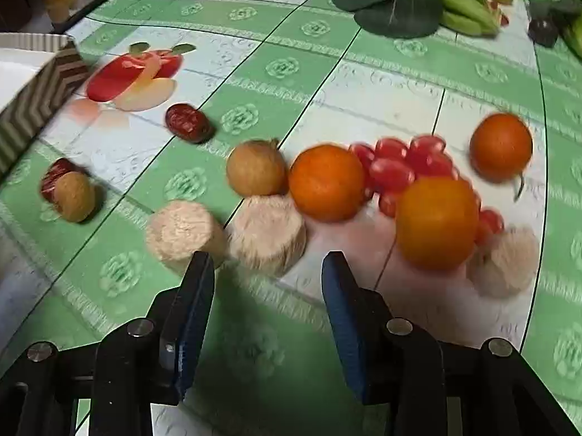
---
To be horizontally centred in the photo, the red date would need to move right.
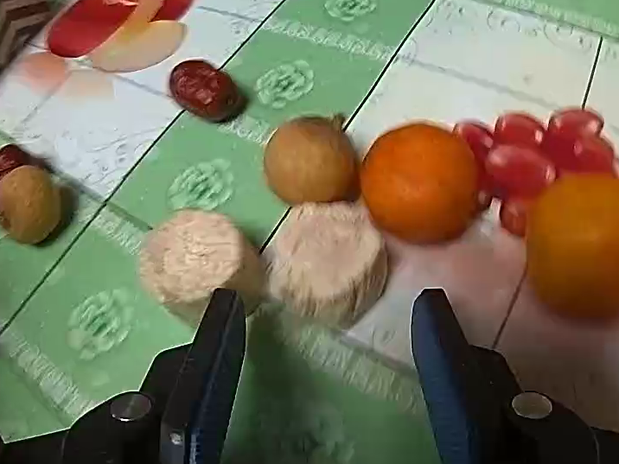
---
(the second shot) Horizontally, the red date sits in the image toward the left.
